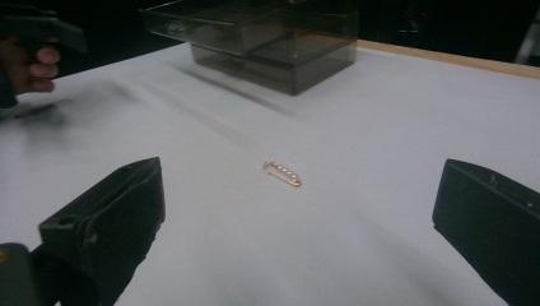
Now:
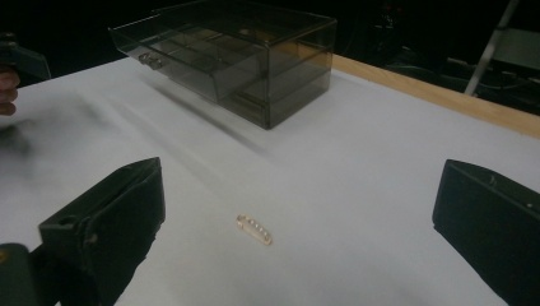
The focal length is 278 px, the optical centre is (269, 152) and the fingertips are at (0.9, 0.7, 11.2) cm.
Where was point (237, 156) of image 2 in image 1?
[263, 117]
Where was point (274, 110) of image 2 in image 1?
[299, 76]
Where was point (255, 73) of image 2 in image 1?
[280, 33]
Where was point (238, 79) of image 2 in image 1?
[263, 35]
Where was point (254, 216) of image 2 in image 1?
[281, 162]
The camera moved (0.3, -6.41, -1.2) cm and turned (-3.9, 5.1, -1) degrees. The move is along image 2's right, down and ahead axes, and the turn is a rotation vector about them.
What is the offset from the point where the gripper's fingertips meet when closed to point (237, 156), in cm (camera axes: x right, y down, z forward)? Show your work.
Same point in image 1: (263, 117)
Lens distortion: small
Corrected for the turn = (263, 117) rotated by (3.9, -5.1, 1) degrees = (239, 97)
Parallax in y = 97 − 156 = -59 px
Pixels from centre = 97 − 152 = -55 px
Depth = (focal length × move down − pixels from centre × move ahead) ÷ parallax = (278 × (-6.41) − (-55) × (-1.2)) ÷ (-59) = (-1781.98 − 66) ÷ (-59) = -1847.98 ÷ (-59) = 31.3 cm
Right of the camera = (x − centre x) × depth ÷ focal length = (237 − 269) × 31.3 ÷ 278 = -3.6 cm
Down from the camera = (y − centre y) × depth ÷ focal length = (156 − 152) × 31.3 ÷ 278 = 0.5 cm
From the fingertips = (right, down, depth) − fingertips = (-3.6, 0.5, 31.3) − (0.9, 0.7, 11.2) = (-4.5, -0.2, 20.1) cm
If I closed now, would that point be between the fingertips? no
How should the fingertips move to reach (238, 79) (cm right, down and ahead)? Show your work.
Same point in image 1: (263, 35)
Lens distortion: small
Corrected for the turn = (263, 35) rotated by (3.9, -5.1, 1) degrees = (240, 11)
Parallax in y = 11 − 79 = -68 px
Pixels from centre = 11 − 152 = -141 px
Depth = (focal length × move down − pixels from centre × move ahead) ÷ parallax = (278 × (-6.41) − (-141) × (-1.2)) ÷ (-68) = (-1781.98 − 169.2) ÷ (-68) = -1951.18 ÷ (-68) = 28.7 cm
Right of the camera = (x − centre x) × depth ÷ focal length = (238 − 269) × 28.7 ÷ 278 = -3.2 cm
Down from the camera = (y − centre y) × depth ÷ focal length = (79 − 152) × 28.7 ÷ 278 = -7.5 cm
From the fingertips = (right, down, depth) − fingertips = (-3.2, -7.5, 28.7) − (0.9, 0.7, 11.2) = (-4.1, -8.2, 17.5) cm
If I closed now, would that point be between the fingertips? no
